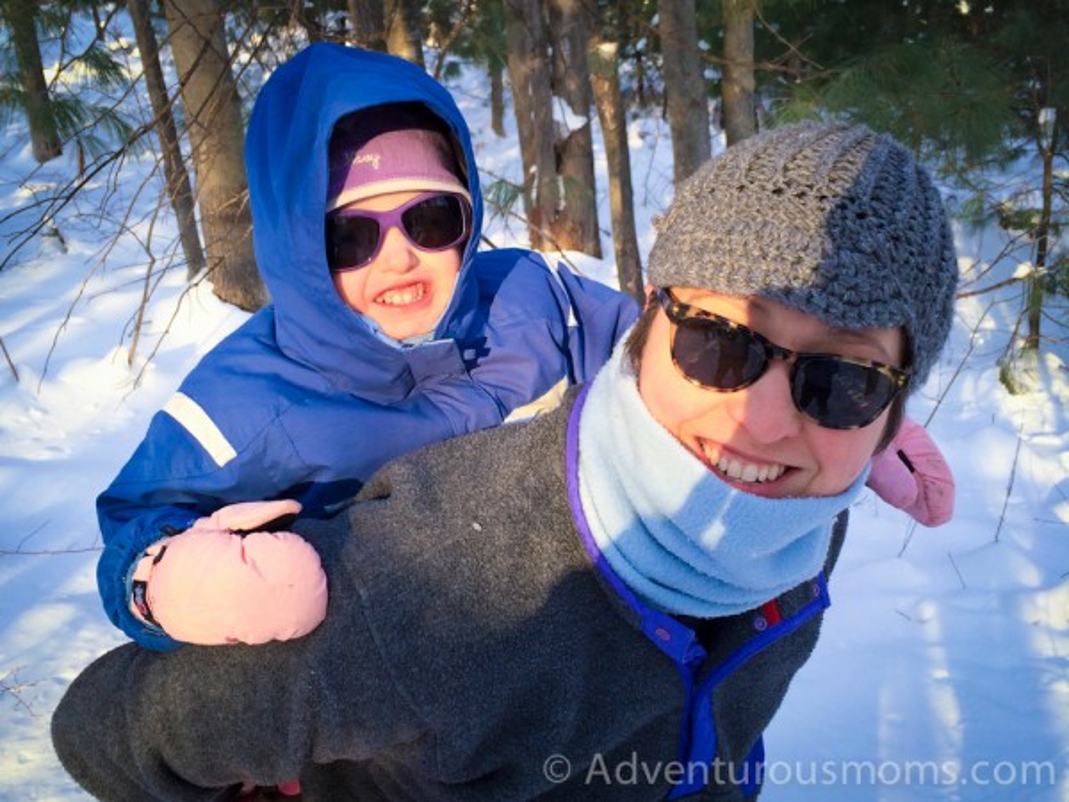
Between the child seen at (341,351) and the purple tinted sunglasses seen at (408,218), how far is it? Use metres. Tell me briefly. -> Approximately 0.136 meters.
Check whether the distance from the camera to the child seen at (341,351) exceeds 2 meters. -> no
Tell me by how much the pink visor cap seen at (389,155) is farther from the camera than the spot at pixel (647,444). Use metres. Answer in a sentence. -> My estimate is 0.282 meters.
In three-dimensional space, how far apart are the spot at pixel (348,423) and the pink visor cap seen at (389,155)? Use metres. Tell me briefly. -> roughly 0.248 meters
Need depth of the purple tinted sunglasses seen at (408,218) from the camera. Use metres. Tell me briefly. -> Roughly 0.895 meters from the viewpoint.
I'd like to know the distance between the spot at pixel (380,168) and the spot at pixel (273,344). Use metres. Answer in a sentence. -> My estimate is 0.188 meters.
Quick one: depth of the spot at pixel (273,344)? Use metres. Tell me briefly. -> Somewhere near 0.908 meters.
